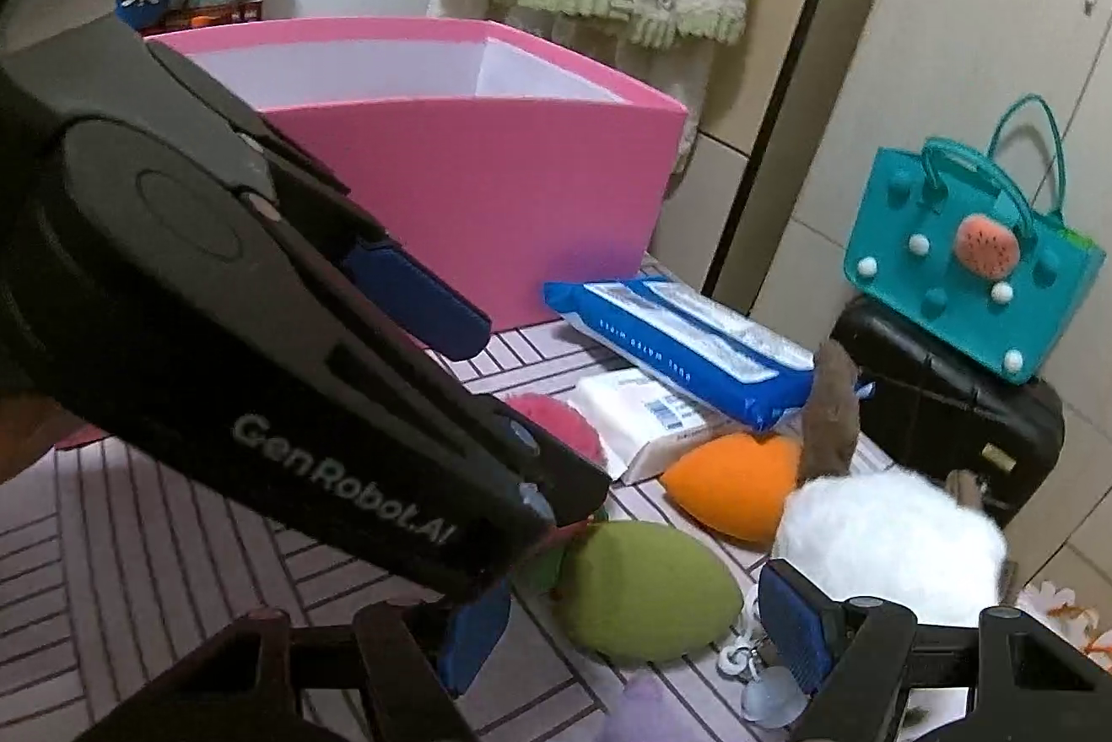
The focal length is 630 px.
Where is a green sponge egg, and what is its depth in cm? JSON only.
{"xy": [643, 588], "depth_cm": 16.0}
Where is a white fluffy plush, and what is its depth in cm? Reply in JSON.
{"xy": [887, 535], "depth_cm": 15.1}
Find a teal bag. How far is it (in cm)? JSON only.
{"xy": [947, 242], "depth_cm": 65.8}
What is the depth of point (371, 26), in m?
0.29
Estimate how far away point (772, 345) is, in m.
0.26
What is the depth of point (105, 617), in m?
0.13
